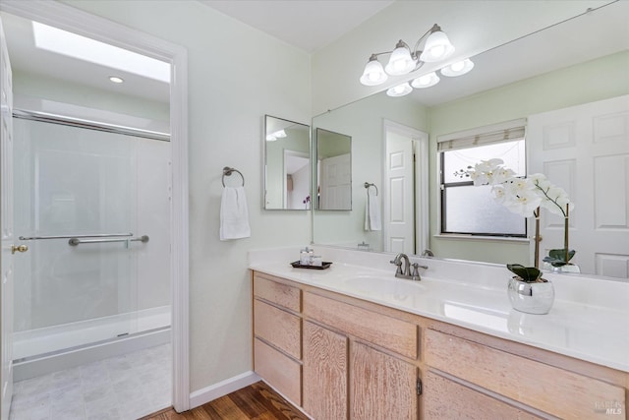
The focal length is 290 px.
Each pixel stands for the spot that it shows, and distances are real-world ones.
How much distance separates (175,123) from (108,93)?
5.29 feet

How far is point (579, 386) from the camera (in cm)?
74

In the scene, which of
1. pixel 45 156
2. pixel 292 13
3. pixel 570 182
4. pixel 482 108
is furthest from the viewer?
pixel 45 156

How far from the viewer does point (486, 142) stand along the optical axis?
1431 mm

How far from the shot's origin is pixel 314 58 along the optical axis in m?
2.36

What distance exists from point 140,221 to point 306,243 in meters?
1.90

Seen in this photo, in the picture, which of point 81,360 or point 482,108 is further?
point 81,360

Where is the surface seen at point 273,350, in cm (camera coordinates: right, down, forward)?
(-25, 87, 181)

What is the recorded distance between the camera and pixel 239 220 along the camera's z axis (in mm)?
1876

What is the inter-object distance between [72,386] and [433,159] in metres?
2.73

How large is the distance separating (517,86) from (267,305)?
5.80ft

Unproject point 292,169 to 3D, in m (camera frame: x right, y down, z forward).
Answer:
(-0.17, -0.31, 2.26)

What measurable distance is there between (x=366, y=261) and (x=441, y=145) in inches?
33.4

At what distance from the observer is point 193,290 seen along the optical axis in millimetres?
1784

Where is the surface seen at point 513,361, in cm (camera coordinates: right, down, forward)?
(57, 44, 85)

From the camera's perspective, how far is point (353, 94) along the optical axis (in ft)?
6.80

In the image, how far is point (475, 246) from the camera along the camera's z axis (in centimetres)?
147

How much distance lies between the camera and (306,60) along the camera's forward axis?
7.78ft

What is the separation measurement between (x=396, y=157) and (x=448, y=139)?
33 centimetres

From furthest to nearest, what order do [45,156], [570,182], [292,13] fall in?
1. [45,156]
2. [292,13]
3. [570,182]

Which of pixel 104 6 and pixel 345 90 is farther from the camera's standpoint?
pixel 345 90

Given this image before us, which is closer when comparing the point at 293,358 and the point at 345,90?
the point at 293,358

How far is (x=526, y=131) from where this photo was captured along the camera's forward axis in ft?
4.33
